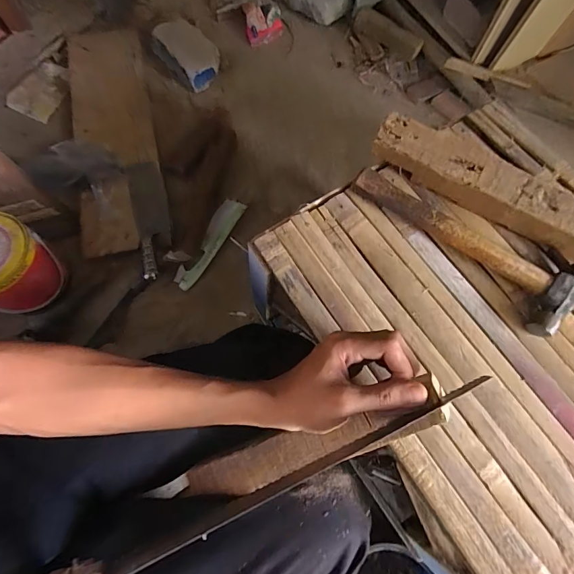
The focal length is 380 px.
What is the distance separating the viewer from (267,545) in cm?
32.3

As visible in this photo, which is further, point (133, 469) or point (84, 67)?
point (84, 67)

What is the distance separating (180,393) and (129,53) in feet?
3.182

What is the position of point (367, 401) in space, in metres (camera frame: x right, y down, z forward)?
(0.058, 0.082, 0.279)

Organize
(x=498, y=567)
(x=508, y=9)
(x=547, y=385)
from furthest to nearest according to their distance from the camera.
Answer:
(x=508, y=9)
(x=547, y=385)
(x=498, y=567)

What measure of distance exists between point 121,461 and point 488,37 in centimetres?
106.2

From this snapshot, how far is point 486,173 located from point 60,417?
0.451 meters

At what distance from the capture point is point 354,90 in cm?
96.0

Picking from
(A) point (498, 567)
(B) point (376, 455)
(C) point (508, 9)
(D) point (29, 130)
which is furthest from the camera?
(D) point (29, 130)

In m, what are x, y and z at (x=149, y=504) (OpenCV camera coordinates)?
(-0.134, 0.210, 0.373)

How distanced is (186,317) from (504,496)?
622 mm

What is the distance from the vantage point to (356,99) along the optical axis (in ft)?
3.123

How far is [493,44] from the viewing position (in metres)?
0.834

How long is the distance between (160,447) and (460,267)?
35.5 cm

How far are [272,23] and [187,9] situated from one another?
24.3 cm

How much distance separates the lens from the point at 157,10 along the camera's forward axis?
3.395ft

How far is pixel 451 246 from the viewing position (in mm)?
392

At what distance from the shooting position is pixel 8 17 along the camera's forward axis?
0.965 meters

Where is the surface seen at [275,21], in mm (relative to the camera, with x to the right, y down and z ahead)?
(-31, -696, 954)

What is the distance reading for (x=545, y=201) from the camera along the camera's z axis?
14.98 inches

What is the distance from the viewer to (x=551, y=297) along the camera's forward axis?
36.5 centimetres

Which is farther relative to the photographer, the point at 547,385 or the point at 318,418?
the point at 547,385

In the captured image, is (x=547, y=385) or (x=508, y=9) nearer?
(x=547, y=385)
